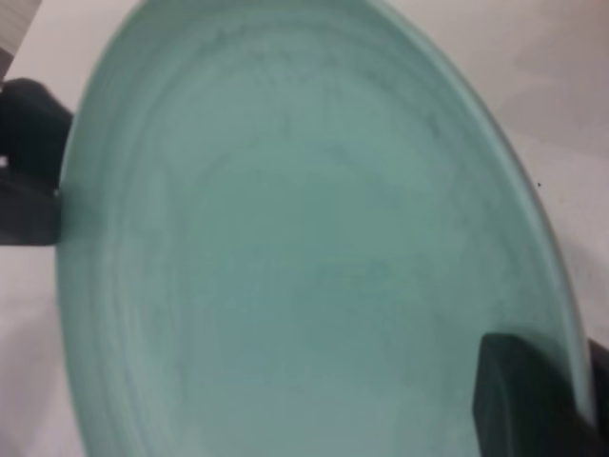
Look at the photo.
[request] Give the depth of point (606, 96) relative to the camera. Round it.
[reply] 33 cm.
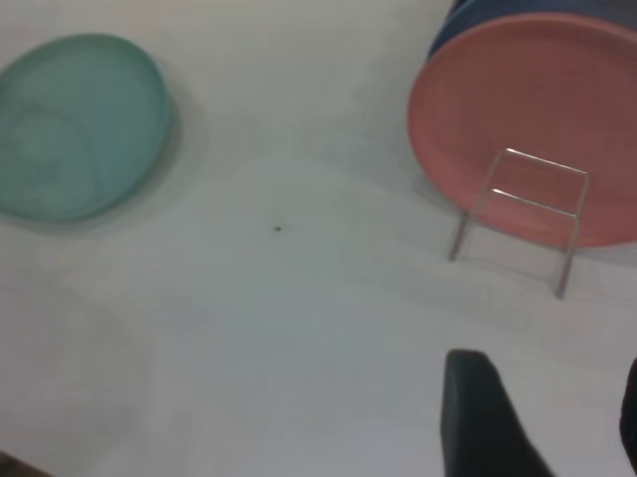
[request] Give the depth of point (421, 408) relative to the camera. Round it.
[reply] 44 cm.
